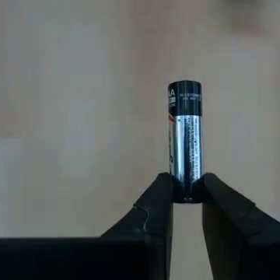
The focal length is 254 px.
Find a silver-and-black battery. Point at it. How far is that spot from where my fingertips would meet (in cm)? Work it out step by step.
Where the fingertips would meet: pixel (183, 185), depth ≈ 10.9 cm
Silver-and-black battery: pixel (186, 132), depth ≈ 9.7 cm
Ahead = object depth - fingertip depth = 9.7 - 10.9 = -1.2 cm
Right of the fingertips ≈ 0.0 cm
Down from the fingertips ≈ -2.2 cm
Total distance = sqrt(ahead^2 + right^2 + down^2) = sqrt((-1.2)^2 + 0.0^2 + (-2.2)^2) = 2.5 cm
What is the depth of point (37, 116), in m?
0.171
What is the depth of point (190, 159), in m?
0.096
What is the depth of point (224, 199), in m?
0.079
